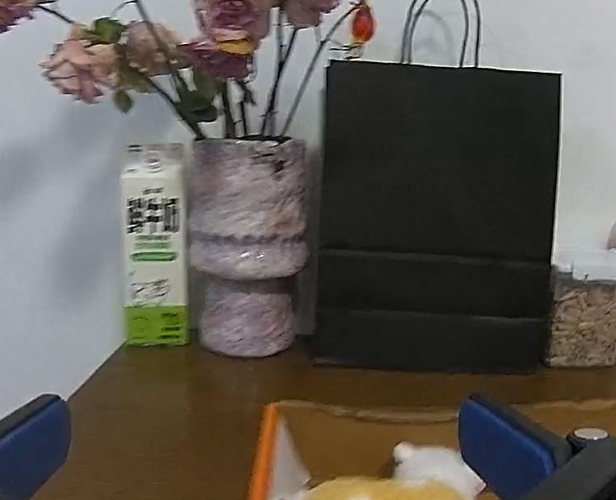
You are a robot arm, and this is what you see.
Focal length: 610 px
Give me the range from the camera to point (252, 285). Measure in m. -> around 0.663 m
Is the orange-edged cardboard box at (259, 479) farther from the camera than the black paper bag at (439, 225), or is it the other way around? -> the black paper bag
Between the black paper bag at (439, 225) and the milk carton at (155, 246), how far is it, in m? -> around 0.315 m
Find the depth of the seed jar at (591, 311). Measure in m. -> around 0.639 m
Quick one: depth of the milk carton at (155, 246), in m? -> around 0.676 m
